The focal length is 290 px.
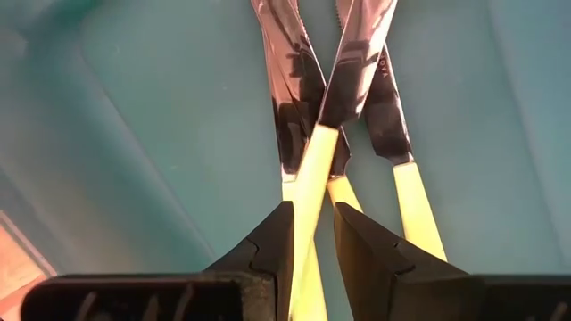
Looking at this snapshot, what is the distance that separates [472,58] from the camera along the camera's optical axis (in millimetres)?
117

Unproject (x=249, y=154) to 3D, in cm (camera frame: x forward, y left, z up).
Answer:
(14.7, 2.0, 0.4)

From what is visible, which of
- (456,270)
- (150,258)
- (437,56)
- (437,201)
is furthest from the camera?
(150,258)

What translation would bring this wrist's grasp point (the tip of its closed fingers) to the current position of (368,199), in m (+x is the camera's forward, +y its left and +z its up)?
(0.035, -0.030, 0.001)

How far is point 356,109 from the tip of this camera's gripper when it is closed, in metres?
0.048

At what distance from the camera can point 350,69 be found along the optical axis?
0.385ft

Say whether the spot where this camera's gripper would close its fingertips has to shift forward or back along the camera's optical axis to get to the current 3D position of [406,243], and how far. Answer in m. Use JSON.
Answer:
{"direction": "back", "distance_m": 0.037}

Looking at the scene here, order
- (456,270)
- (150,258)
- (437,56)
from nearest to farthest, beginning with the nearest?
(456,270), (437,56), (150,258)

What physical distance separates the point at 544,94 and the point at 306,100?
0.098 meters

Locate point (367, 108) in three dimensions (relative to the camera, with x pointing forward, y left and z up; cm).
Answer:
(12.7, -3.5, 2.4)

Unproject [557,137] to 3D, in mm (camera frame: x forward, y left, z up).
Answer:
(123, -116, 11)

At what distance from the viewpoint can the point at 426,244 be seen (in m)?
0.138

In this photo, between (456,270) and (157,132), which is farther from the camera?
(157,132)

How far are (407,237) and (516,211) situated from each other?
0.170ft

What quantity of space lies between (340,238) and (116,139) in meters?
0.131

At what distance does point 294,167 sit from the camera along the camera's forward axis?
0.137 m

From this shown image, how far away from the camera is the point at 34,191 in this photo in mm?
180

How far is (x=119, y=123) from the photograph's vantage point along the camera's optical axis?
15.2 centimetres

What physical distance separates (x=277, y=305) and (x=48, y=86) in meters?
0.165

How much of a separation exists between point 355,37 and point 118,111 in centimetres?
12.2

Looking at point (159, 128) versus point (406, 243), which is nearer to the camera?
point (406, 243)

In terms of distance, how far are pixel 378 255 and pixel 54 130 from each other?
0.601ft

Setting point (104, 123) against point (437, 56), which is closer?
point (437, 56)

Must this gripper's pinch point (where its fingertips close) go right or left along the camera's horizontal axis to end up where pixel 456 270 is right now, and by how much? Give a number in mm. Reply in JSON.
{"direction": "right", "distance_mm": 25}

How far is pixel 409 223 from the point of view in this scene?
5.44 inches

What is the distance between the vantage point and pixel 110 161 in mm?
162

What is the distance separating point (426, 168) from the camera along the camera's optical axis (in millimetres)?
135
